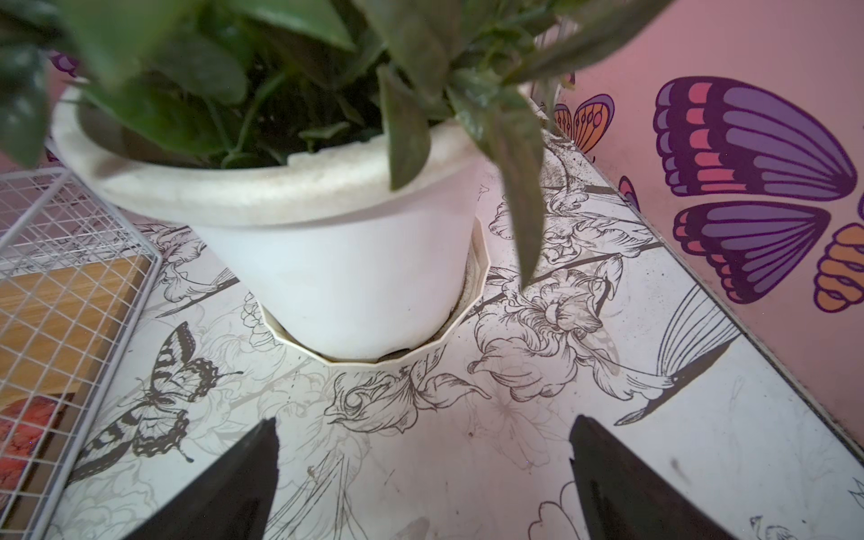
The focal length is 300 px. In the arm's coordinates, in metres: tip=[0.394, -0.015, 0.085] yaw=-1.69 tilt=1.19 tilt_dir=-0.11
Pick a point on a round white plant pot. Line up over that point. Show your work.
Round white plant pot: at (349, 254)
Going straight down, the gripper lands at: (429, 481)
Offset right in the picture ≈ -0.025 m
Offset up in the picture ≈ 0.042 m
Picture right, in the arm's axes = (cos(yaw), sin(yaw)) = (cos(-1.69), sin(-1.69)) = (-0.119, -0.993)
Picture up, in the arm's axes = (-sin(yaw), cos(yaw)) = (0.993, -0.119)
Move = offset right · picture right + offset up · picture up = -0.025 · (-0.119, -0.993) + 0.042 · (0.993, -0.119) = (0.045, 0.020) m
Target = tip + move = (0.394, -0.015) + (0.045, 0.020) = (0.439, 0.005) m
Length of the move = √(0.045² + 0.020²) = 0.049 m
Already lined up (within 0.02 m)? 0.049 ≥ 0.02, so no
